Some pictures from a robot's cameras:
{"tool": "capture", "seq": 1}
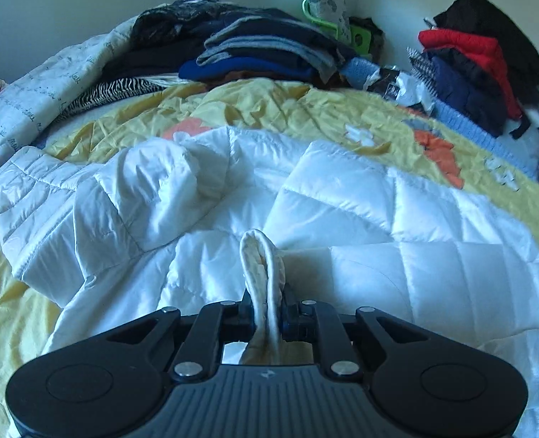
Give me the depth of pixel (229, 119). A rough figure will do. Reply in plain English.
Estimated at 30 centimetres.
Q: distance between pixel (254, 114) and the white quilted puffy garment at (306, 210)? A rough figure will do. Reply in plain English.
The distance is about 18 centimetres.
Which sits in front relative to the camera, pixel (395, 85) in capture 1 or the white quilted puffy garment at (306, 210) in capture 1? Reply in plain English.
Looks like the white quilted puffy garment at (306, 210) in capture 1.
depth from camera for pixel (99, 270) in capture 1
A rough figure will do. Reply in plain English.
13 centimetres from the camera.
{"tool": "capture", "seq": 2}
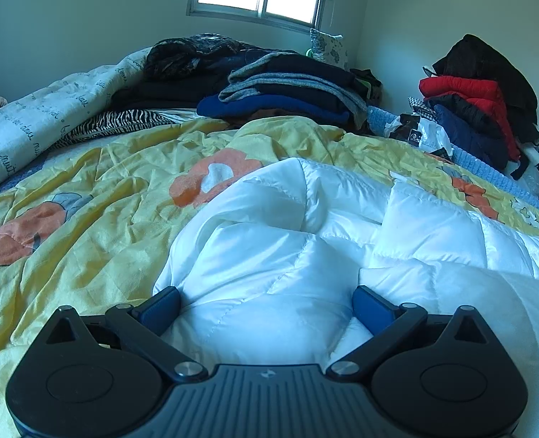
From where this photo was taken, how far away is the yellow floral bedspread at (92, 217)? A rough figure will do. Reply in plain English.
The camera is 20 centimetres from the yellow floral bedspread at (92, 217).
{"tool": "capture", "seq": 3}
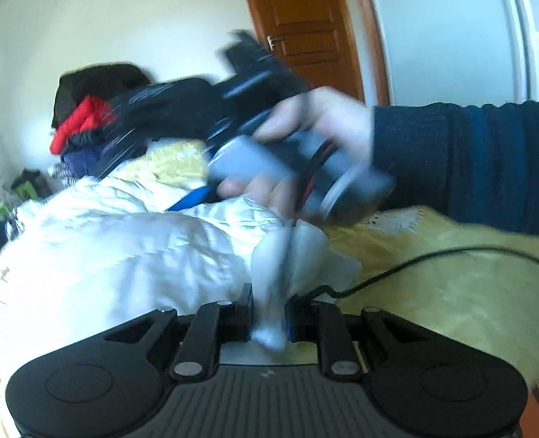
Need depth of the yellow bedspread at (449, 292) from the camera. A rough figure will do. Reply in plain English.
Close to 15 centimetres.
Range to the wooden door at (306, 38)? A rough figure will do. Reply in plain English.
The depth is 189 centimetres.
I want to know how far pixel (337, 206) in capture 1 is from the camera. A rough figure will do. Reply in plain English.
It's 21 centimetres away.
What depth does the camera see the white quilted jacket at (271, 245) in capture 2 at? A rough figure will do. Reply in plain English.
12 centimetres from the camera.
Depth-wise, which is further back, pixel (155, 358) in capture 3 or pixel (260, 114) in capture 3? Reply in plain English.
Pixel (260, 114) in capture 3 is deeper.
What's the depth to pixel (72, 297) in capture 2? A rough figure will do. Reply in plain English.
About 13 centimetres from the camera.
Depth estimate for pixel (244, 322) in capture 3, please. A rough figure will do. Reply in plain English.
Pixel (244, 322) in capture 3 sits about 9 centimetres away.
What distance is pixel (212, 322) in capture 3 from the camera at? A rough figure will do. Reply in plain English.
About 8 centimetres.
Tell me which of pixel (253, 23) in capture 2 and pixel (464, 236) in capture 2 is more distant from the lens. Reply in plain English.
Pixel (253, 23) in capture 2, it's more distant.
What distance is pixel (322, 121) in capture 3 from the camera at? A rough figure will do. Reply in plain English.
Its depth is about 19 centimetres.
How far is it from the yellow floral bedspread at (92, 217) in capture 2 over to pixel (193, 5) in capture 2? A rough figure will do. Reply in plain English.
It's about 172 centimetres.
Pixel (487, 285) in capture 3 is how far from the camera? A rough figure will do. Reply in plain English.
The camera is 14 centimetres from pixel (487, 285) in capture 3.
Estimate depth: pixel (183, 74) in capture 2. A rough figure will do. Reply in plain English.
It's roughly 54 centimetres from the lens.
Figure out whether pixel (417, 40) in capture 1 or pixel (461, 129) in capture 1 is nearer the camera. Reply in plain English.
Pixel (461, 129) in capture 1 is closer to the camera.
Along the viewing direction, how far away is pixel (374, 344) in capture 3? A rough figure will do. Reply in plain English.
About 7 centimetres.
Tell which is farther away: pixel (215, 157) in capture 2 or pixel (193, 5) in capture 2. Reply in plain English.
That would be pixel (193, 5) in capture 2.
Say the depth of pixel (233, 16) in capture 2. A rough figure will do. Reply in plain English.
Roughly 140 centimetres from the viewpoint.
